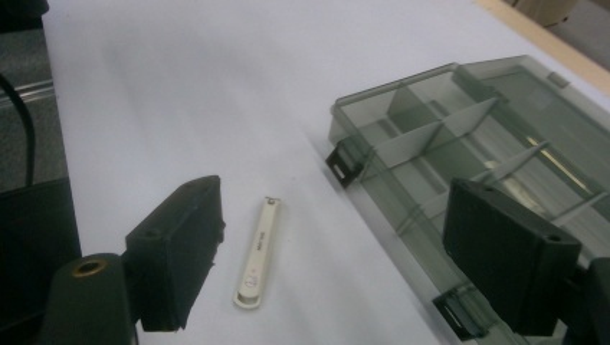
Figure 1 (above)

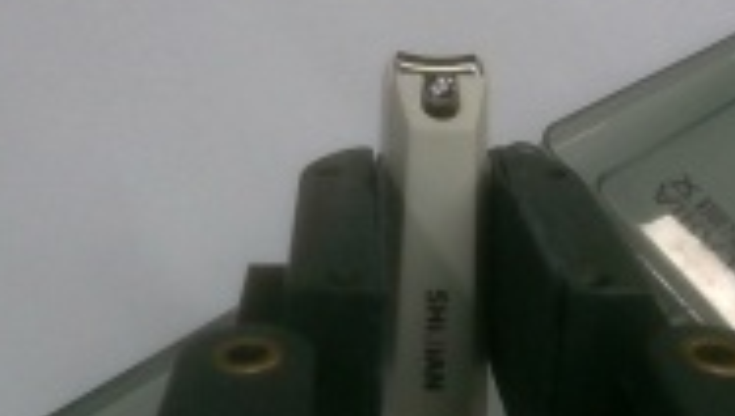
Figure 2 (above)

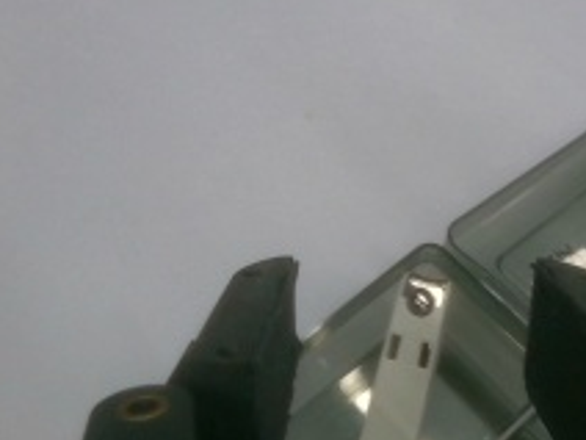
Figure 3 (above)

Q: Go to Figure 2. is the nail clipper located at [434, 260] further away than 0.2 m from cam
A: no
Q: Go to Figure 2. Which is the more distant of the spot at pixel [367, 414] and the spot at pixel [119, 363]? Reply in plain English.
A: The spot at pixel [119, 363] is the more distant one.
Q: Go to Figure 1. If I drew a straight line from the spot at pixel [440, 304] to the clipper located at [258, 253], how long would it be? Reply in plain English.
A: approx 0.112 m
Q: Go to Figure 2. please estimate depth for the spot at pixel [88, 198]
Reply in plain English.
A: Roughly 0.210 m from the viewpoint.
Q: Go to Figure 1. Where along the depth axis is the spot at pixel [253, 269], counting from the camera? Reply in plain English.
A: Looks like 0.184 m.
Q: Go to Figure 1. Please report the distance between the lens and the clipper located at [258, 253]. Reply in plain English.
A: 0.188 m from the camera.
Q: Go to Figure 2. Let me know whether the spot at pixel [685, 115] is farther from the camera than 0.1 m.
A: yes
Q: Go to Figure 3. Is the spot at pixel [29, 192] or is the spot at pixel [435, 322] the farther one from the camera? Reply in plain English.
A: It would be the spot at pixel [29, 192].
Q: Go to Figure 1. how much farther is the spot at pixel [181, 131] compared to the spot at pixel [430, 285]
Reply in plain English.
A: 0.050 m more distance.
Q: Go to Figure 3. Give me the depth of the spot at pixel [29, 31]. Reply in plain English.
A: That's 0.274 m.
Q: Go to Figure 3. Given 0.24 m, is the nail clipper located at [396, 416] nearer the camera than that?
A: yes
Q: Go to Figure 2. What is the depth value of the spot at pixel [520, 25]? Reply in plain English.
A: Roughly 0.255 m.
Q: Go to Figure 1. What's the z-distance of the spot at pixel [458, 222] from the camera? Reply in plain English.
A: Looks like 0.091 m.
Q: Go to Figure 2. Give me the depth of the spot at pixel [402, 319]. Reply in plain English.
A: Around 0.089 m.
